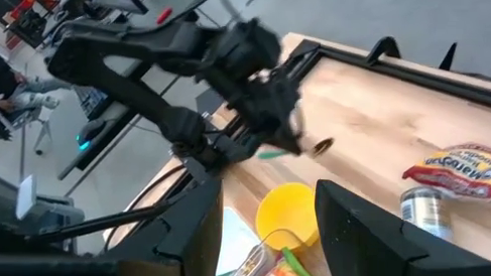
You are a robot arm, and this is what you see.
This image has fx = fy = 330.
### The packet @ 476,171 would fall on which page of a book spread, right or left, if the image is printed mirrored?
left

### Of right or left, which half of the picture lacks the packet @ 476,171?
left

